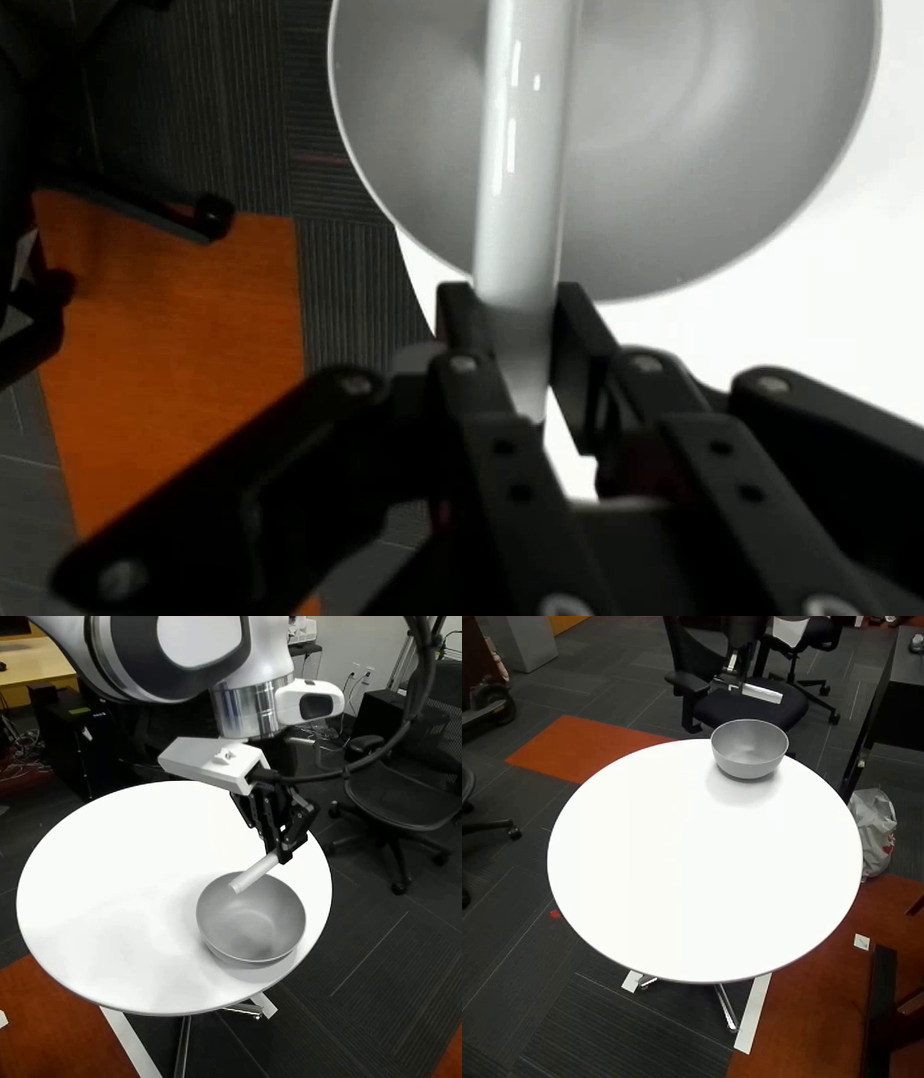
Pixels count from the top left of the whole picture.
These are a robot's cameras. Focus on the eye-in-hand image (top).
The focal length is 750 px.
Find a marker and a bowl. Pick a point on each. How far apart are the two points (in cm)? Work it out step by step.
Marker: at (524, 104), depth ≈ 14.7 cm
Bowl: at (693, 208), depth ≈ 27.7 cm
Offset across the image ≈ 9.0 cm
Depth offset = 27.7 − 14.7 = 13.0 cm
Total distance = √(offset across the image² + depth offset²) = √(9.0² + 13.0²) = 15.8 cm
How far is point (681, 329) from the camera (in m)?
0.34
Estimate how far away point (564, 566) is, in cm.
7.5
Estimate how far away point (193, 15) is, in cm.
111.5
